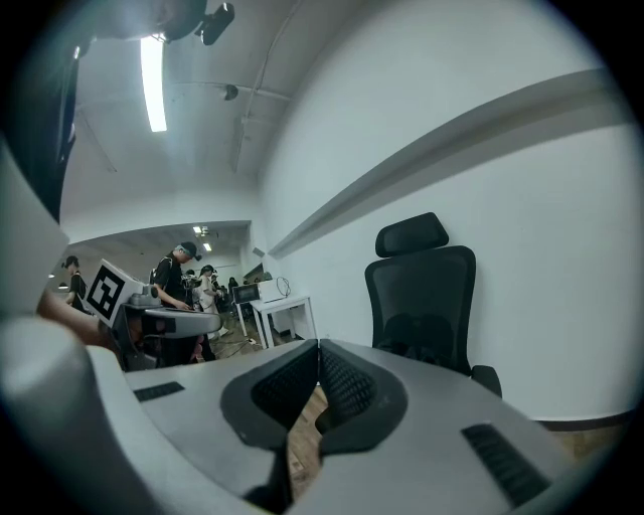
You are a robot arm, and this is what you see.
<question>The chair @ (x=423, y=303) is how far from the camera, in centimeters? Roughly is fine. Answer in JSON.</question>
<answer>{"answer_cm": 57}</answer>
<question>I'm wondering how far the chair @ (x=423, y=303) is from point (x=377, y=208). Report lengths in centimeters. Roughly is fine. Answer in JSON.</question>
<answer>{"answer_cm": 57}</answer>
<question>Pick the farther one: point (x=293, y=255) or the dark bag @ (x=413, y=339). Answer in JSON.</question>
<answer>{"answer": "point (x=293, y=255)"}</answer>
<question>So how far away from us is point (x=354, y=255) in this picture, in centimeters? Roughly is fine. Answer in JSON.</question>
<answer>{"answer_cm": 105}</answer>
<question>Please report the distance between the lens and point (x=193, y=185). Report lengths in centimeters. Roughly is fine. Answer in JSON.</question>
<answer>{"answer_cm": 208}</answer>
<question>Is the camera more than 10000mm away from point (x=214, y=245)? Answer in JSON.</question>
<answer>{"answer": false}</answer>
